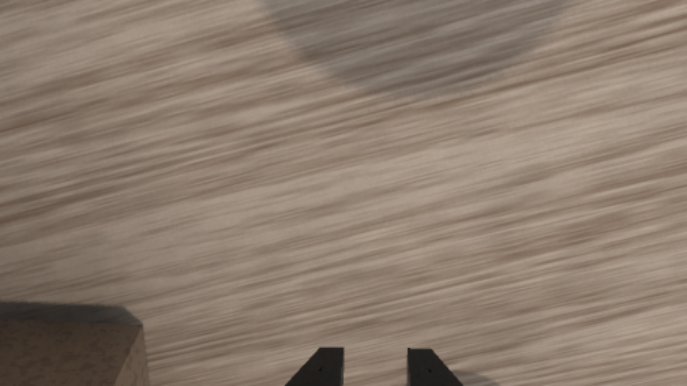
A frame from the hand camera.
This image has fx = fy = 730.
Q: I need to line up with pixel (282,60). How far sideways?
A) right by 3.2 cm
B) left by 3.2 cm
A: B
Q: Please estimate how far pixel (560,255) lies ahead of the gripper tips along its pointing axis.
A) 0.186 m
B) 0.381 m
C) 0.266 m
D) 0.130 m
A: D
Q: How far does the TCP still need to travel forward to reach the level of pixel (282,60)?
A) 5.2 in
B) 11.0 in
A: A
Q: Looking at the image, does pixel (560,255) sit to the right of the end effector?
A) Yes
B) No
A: A
